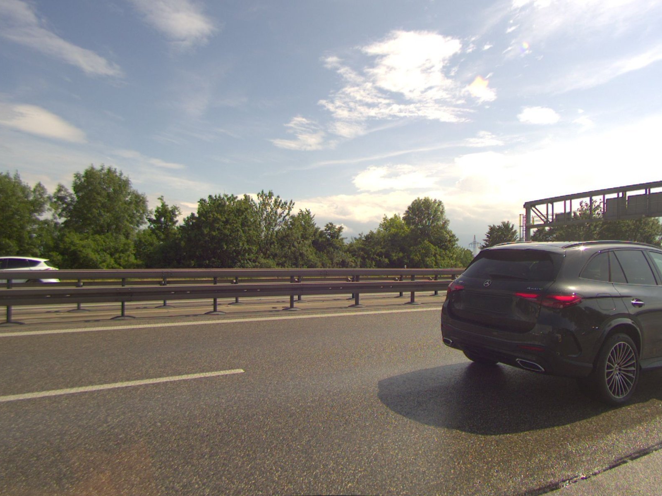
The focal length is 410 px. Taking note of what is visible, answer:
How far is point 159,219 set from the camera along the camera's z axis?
45.9m

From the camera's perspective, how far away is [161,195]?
45490 mm

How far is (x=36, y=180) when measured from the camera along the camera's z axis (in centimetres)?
2985

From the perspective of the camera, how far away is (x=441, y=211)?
46.7 metres

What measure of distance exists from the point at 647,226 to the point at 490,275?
226ft

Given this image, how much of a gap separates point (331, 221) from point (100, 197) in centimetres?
2119

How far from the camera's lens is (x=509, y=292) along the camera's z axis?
152 inches

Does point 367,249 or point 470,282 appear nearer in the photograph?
point 470,282

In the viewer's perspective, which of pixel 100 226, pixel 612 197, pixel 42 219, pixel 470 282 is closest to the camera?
pixel 470 282

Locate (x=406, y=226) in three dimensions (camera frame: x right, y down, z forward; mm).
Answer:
(10183, -2745, 54695)

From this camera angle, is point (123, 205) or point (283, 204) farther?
point (283, 204)

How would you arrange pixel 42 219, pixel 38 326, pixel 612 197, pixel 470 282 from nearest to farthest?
pixel 470 282
pixel 38 326
pixel 42 219
pixel 612 197

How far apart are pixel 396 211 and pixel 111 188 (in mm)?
36039

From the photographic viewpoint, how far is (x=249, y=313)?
929 centimetres

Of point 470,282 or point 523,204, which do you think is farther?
point 523,204

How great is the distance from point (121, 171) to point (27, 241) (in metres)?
9.25

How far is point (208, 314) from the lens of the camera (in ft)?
30.4

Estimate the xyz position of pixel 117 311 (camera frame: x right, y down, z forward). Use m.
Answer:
(-4.65, 1.33, 8.93)

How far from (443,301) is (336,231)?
38.9m

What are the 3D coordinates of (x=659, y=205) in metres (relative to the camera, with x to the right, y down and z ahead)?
(28.73, -3.56, 35.26)

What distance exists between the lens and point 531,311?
12.2 ft

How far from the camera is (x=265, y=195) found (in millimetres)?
39492

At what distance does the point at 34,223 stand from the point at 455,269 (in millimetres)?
33468
